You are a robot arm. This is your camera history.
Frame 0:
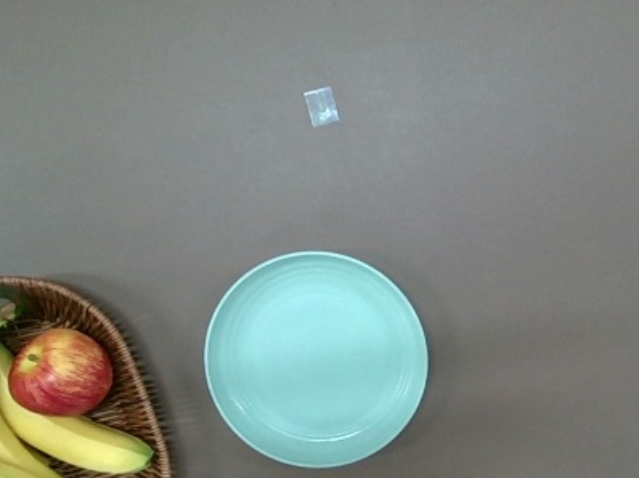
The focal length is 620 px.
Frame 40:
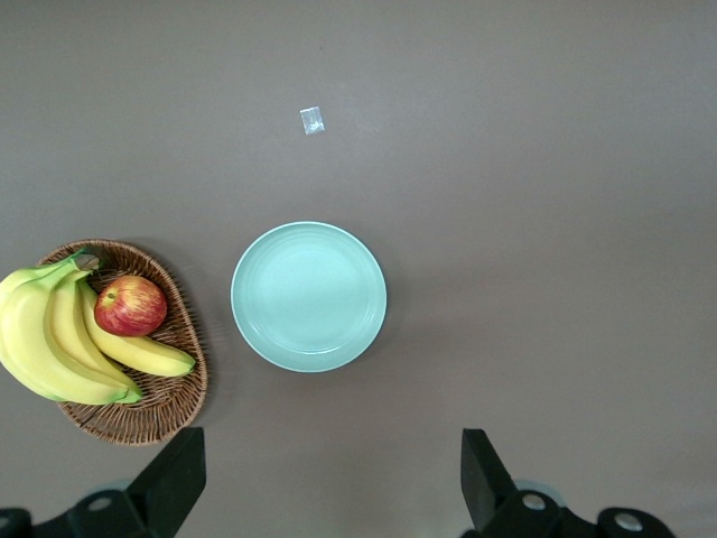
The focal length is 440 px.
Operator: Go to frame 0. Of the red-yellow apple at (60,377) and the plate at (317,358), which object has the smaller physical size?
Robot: red-yellow apple
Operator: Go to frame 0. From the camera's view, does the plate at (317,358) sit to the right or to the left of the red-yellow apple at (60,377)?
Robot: right
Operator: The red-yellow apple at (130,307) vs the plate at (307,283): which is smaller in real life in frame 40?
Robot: red-yellow apple
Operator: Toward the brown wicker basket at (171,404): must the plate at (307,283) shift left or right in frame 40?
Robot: left
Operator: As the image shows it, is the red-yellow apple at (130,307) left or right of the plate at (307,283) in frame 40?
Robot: left
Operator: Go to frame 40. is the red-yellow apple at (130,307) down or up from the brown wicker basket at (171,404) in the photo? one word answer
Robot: up
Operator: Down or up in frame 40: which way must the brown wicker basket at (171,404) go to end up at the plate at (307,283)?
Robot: up
